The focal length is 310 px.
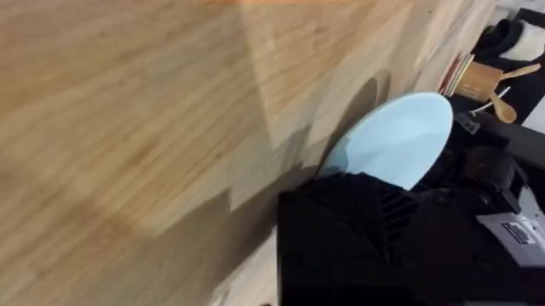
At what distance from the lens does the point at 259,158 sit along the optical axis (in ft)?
0.398

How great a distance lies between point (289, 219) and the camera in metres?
0.146

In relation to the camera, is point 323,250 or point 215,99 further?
point 323,250

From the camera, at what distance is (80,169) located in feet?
0.202

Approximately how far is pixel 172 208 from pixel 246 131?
1.34 inches

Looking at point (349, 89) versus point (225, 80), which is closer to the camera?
point (225, 80)

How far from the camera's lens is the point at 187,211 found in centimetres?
9.9

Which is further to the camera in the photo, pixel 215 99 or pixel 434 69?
pixel 434 69

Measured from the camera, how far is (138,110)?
0.066 m

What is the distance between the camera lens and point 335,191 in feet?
0.546

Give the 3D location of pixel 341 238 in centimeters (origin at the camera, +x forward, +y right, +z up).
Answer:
(13.6, 3.1, -3.6)

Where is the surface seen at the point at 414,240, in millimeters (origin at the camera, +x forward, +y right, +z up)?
(135, 63, -37)

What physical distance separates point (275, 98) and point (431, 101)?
125 millimetres

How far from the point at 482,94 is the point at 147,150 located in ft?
2.025

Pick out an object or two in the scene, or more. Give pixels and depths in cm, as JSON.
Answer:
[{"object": "plate", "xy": [399, 138], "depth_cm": 19.8}]

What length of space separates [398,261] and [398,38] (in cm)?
14.3

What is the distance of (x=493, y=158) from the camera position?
1.371ft

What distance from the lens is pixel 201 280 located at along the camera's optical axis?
13.1 cm
